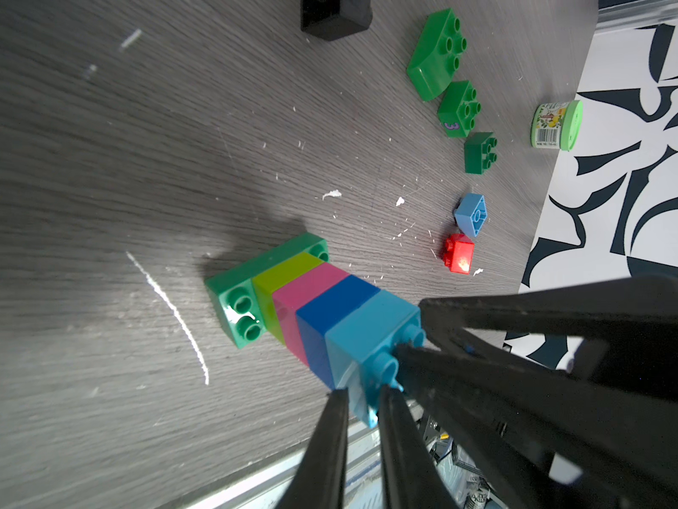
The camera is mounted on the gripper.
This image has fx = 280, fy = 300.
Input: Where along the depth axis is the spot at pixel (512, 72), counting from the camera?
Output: About 324 mm.
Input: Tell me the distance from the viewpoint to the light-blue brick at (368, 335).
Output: About 98 mm.
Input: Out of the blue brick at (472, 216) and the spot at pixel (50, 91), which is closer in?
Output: The spot at pixel (50, 91).
